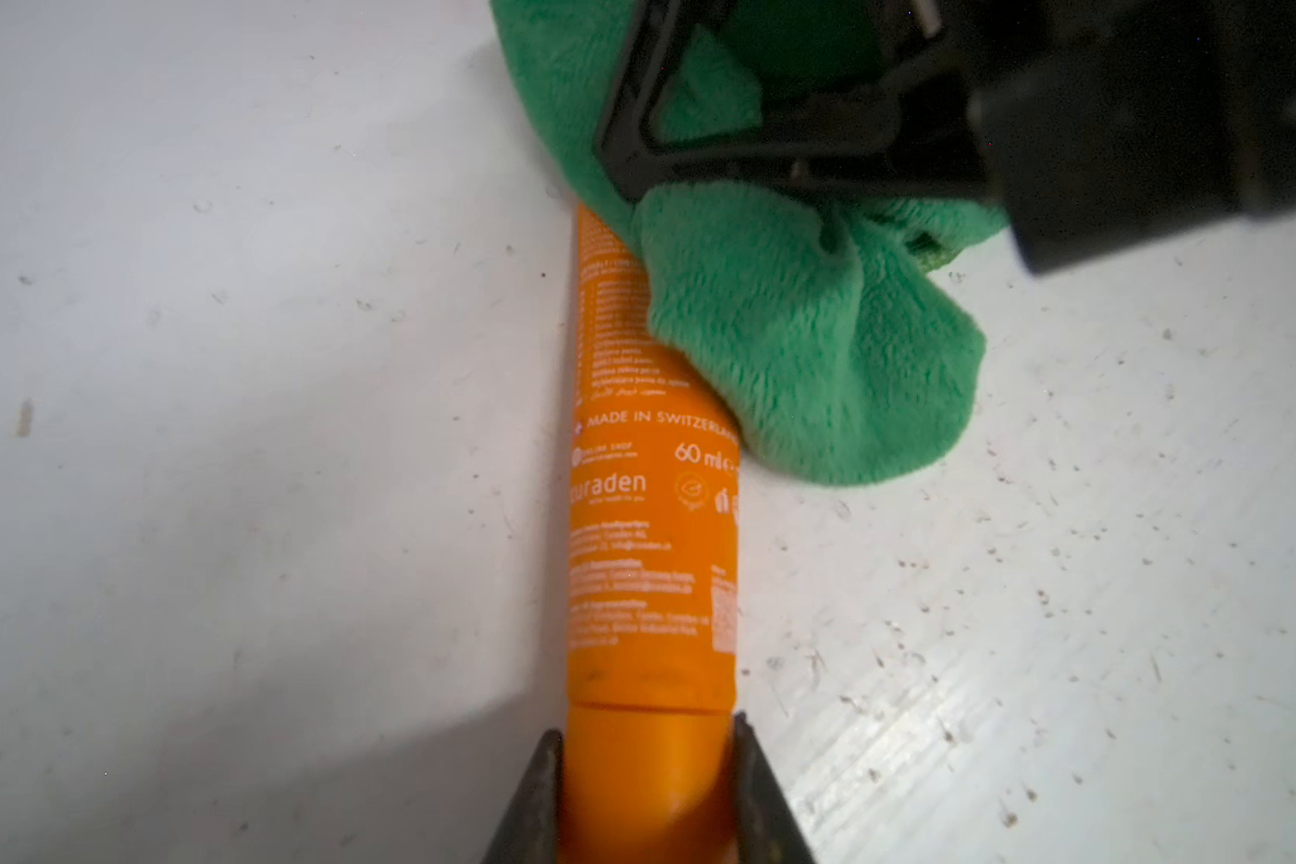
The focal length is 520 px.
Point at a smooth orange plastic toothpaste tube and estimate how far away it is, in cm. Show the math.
Position in the image: (656, 446)
Opposite edges: (569, 552), (737, 553)
Size in pixels = sqrt((737 - 569)^2 + (553 - 552)^2) = 168 px
True size ≈ 3.1 cm
Depth = focal length * true size / size in pixels = 520 * 3.1 / 168 = 9.6 cm
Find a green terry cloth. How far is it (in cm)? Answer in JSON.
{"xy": [801, 307], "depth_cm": 9.3}
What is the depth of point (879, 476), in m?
0.111
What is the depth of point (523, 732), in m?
0.098
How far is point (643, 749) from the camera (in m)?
0.081
